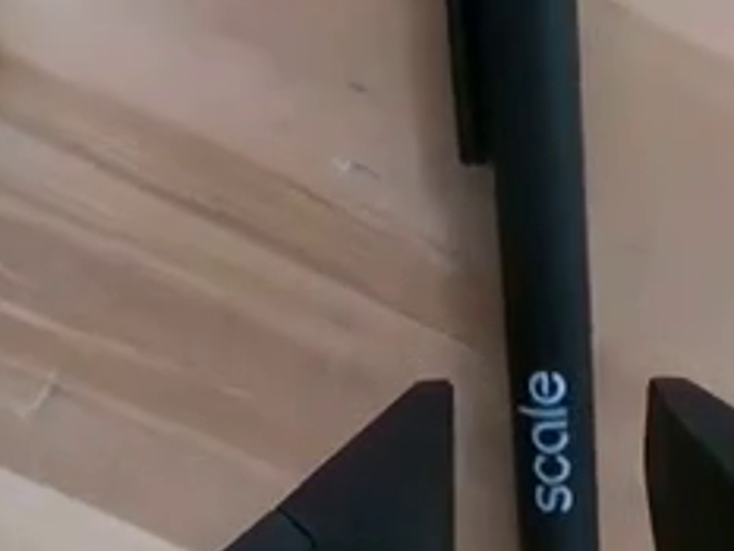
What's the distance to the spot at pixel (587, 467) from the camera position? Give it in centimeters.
12 cm

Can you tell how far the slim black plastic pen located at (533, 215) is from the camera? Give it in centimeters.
11 cm

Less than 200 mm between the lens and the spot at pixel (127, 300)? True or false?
true

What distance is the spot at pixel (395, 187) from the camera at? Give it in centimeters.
12 cm

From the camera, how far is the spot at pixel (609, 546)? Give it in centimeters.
13 cm

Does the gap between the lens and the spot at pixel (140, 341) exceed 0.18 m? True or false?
false

